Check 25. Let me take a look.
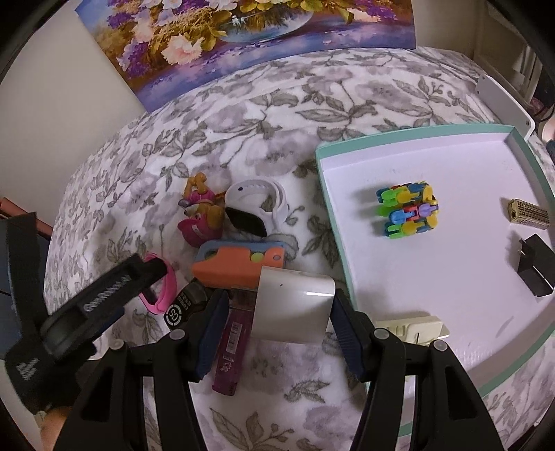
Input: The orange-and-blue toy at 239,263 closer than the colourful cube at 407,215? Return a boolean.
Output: false
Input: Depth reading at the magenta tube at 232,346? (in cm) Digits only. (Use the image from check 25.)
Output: 15.1
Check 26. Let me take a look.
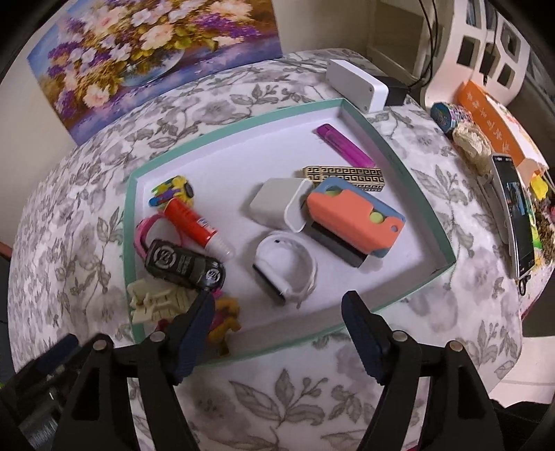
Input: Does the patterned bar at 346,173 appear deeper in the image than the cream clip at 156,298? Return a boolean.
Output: true
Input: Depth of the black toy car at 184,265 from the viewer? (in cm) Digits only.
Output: 15.6
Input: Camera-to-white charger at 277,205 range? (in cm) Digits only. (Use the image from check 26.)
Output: 16.1
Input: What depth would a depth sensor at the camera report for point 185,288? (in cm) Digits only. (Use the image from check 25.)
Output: 16.5
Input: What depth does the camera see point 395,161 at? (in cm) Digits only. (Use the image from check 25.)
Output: 16.7
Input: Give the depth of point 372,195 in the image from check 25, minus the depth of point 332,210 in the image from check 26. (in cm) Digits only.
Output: 2.2
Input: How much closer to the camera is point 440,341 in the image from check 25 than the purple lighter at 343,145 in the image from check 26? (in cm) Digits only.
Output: 15.0
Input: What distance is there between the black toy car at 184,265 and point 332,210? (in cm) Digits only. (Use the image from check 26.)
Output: 11.9
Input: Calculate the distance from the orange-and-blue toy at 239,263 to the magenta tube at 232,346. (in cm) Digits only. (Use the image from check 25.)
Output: 6.8
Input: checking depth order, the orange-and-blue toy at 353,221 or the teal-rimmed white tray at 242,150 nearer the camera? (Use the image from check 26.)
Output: orange-and-blue toy
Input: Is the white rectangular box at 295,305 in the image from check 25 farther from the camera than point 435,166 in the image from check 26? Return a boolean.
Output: false
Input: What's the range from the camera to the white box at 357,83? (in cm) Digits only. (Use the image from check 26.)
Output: 22.3
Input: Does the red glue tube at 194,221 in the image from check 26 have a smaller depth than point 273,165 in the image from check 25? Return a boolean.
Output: true
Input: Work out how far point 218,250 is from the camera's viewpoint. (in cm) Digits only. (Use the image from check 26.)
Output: 17.7
